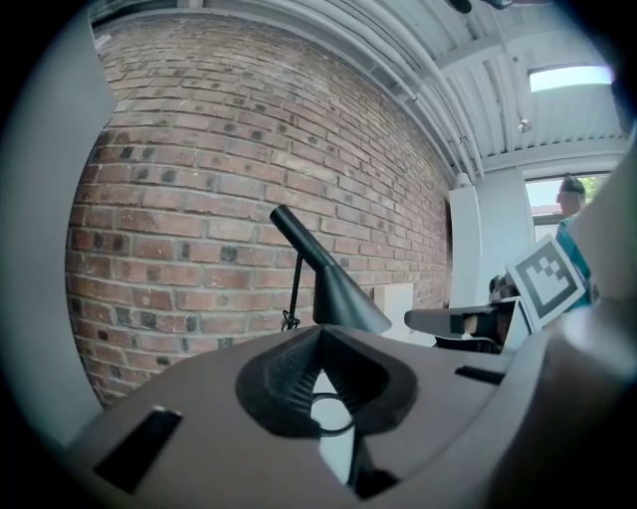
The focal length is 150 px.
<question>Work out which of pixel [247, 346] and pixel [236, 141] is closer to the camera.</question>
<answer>Pixel [247, 346].</answer>
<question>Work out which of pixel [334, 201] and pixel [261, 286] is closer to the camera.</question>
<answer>Pixel [261, 286].</answer>
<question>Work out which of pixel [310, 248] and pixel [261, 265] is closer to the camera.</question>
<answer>Pixel [310, 248].</answer>
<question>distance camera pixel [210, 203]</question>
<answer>30.2 centimeters.</answer>
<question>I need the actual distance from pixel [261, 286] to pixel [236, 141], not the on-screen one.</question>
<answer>40.1 centimeters.</answer>
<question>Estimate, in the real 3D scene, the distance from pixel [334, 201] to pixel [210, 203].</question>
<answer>37.0 centimeters.</answer>
